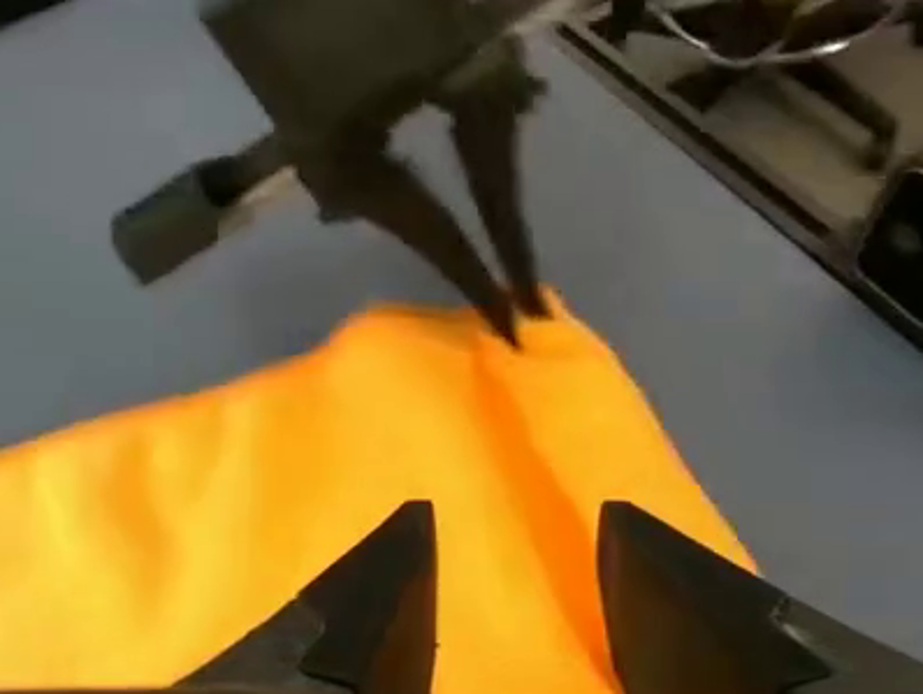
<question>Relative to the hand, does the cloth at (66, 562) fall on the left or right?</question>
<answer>To line up with the cloth at (66, 562), the gripper must shift left.</answer>
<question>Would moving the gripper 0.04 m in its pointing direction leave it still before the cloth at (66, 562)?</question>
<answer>Yes.</answer>
